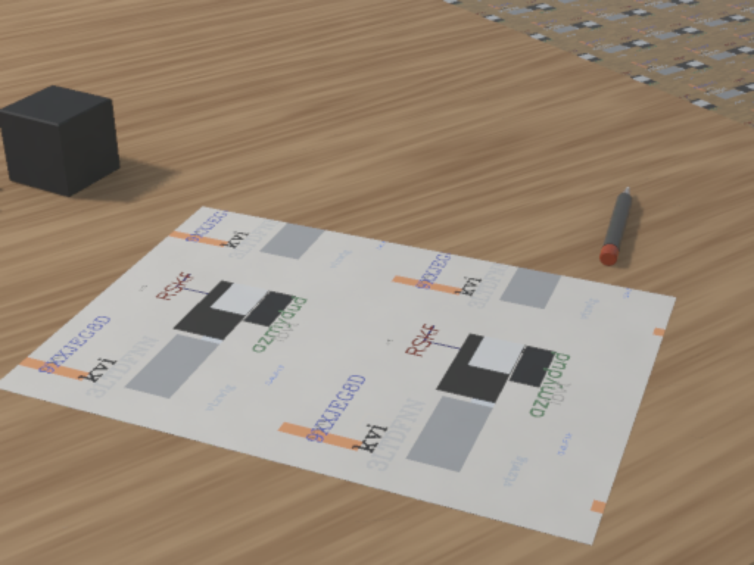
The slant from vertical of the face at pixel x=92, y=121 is 0°.
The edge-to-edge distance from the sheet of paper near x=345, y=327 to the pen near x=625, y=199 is 0.020 m.
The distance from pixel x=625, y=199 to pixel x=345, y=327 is 0.217 m.
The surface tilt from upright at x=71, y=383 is 90°.
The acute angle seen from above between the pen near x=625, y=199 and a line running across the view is 73°.
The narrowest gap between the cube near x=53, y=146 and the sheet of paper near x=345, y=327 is 0.082 m.
